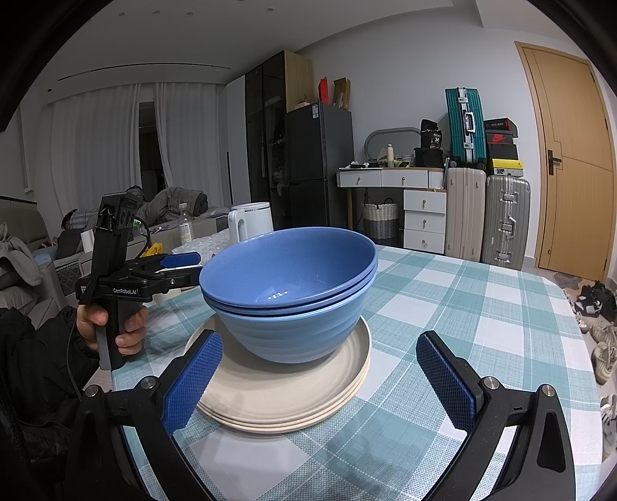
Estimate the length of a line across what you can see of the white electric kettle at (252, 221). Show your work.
True size: about 14.3 cm
Edges: (228, 225), (271, 219)
Apparent size = sqrt((271 - 228)^2 + (225 - 219)^2) = 43 px
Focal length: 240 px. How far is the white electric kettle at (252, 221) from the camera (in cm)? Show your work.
Depth = focal length * true size / apparent size = 240 * 14.3 / 43 = 79.8 cm
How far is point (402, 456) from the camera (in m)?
0.144
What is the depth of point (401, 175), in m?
1.906
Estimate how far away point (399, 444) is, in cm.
15.6
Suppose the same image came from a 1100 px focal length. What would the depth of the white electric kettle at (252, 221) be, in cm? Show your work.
Depth = focal length * true size / apparent size = 1100 * 14.3 / 43 = 365.8 cm
